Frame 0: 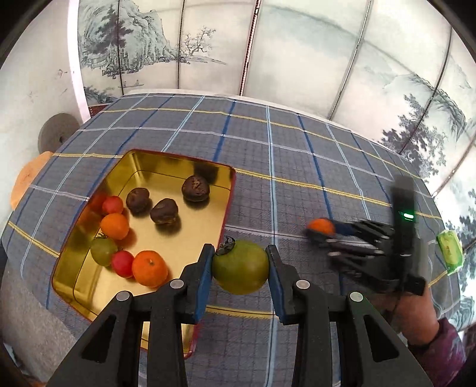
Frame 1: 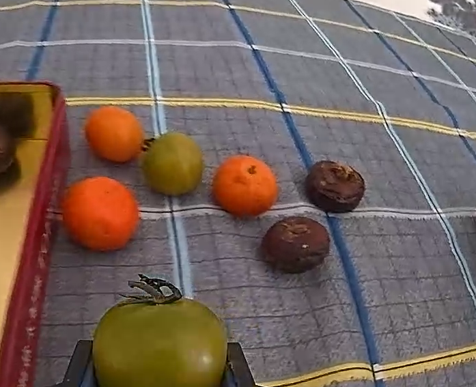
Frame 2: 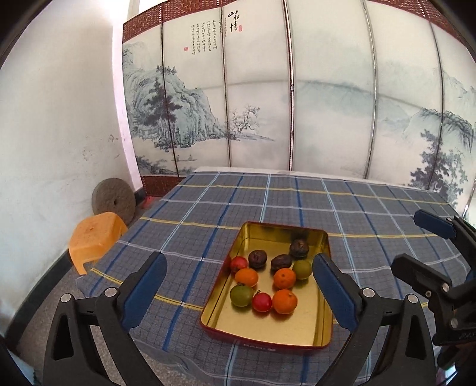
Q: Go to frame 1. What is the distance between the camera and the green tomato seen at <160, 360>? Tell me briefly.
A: Somewhere near 9.1 cm.
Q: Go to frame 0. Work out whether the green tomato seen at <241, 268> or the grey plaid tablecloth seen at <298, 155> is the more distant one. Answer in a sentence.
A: The farther one is the grey plaid tablecloth.
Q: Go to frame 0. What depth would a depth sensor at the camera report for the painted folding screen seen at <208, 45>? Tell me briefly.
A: About 69.8 cm.
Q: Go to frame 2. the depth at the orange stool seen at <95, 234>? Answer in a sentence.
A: I'd estimate 64.9 cm.
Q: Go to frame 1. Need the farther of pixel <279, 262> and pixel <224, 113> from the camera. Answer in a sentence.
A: That would be pixel <224, 113>.
